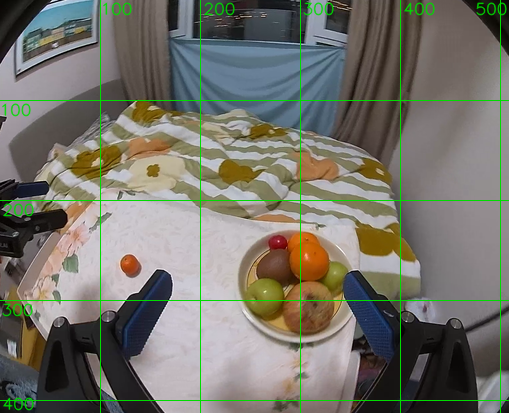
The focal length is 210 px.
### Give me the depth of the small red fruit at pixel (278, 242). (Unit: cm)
33.2 cm

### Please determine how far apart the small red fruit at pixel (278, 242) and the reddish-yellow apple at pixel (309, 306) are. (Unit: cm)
12.8 cm

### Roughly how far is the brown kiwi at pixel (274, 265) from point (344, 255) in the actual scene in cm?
12.9 cm

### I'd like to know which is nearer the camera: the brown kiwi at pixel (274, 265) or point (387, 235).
the brown kiwi at pixel (274, 265)

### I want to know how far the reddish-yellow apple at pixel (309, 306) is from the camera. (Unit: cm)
22.5 cm

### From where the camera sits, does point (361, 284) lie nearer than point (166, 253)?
yes

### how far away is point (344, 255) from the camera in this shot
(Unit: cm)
32.2 cm

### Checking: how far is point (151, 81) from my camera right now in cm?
122.0 cm

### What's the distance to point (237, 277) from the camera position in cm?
28.7 cm

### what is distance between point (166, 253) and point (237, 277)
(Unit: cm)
15.3 cm

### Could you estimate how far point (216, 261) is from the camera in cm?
34.5 cm

